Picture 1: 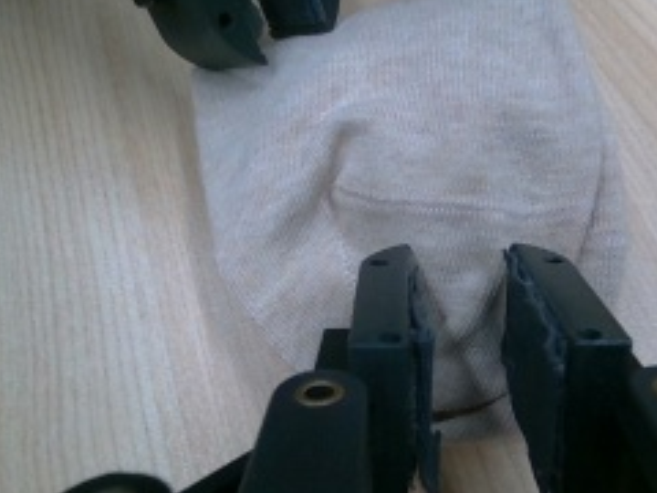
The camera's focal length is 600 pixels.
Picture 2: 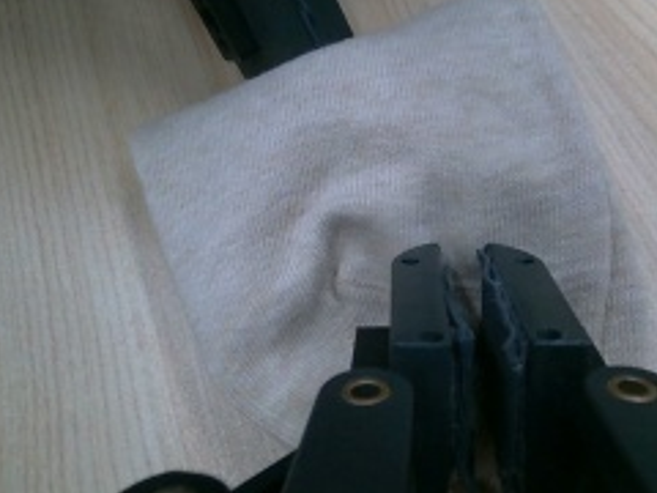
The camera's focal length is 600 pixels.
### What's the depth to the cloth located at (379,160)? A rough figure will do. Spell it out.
Nine centimetres

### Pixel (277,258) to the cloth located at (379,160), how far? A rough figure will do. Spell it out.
Two centimetres

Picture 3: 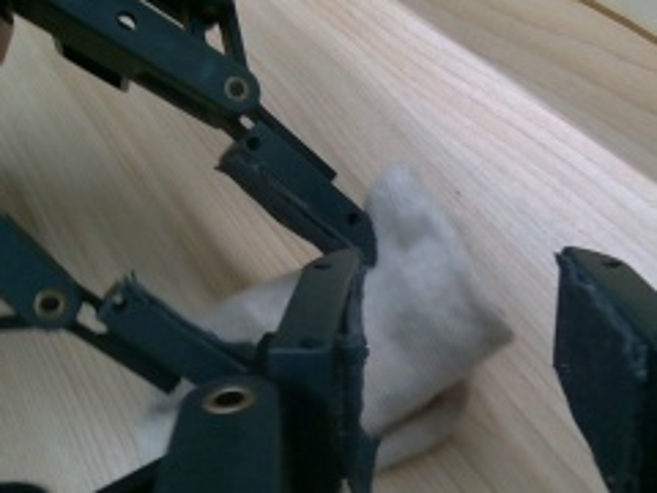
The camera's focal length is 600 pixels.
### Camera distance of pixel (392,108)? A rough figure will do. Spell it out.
Twenty centimetres

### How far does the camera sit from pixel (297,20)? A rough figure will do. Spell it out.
Twenty-four centimetres

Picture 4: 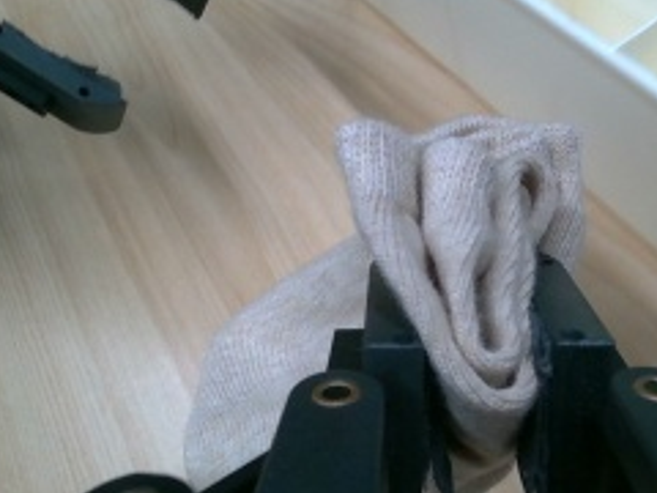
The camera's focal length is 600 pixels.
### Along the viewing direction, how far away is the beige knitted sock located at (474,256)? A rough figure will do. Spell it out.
Eight centimetres

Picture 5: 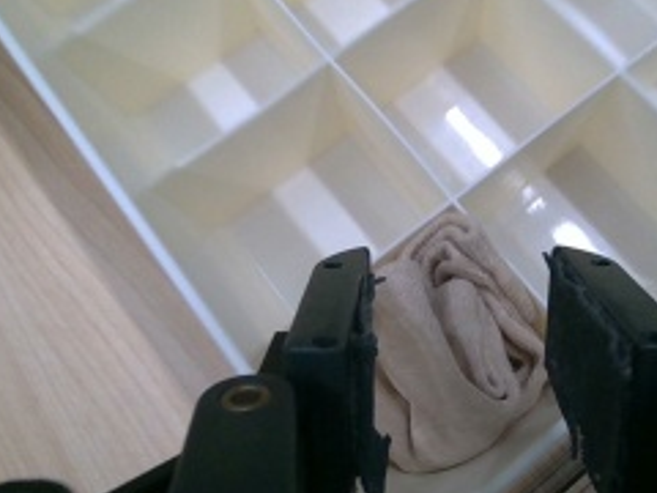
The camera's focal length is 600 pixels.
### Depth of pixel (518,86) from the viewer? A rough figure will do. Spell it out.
Twenty-two centimetres

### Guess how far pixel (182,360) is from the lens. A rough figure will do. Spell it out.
Twenty-one centimetres

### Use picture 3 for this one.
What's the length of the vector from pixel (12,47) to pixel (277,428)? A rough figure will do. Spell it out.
Twenty-seven centimetres

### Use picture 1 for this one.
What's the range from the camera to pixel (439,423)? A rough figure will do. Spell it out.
Nine centimetres

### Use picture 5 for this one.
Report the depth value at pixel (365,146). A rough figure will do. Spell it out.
Twenty-one centimetres

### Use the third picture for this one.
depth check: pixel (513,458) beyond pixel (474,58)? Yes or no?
No

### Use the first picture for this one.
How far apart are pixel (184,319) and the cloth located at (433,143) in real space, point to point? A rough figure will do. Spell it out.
Six centimetres

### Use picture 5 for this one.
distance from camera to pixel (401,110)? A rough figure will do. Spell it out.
Twenty-two centimetres

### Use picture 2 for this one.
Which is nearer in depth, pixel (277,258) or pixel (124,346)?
Pixel (277,258)

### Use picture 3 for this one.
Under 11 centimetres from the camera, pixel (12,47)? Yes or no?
No

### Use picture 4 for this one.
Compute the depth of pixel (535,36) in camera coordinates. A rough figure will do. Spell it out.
Seventeen centimetres

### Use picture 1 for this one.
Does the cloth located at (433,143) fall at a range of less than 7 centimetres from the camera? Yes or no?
No

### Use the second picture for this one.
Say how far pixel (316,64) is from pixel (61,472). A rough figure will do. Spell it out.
Nine centimetres

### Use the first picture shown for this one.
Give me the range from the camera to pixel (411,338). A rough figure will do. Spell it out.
Seven centimetres

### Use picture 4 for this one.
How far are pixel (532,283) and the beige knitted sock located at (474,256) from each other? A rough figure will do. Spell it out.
One centimetre

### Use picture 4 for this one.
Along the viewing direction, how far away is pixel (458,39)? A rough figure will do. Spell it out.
Twenty-three centimetres

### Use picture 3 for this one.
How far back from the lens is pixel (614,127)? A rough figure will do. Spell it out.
Seventeen centimetres

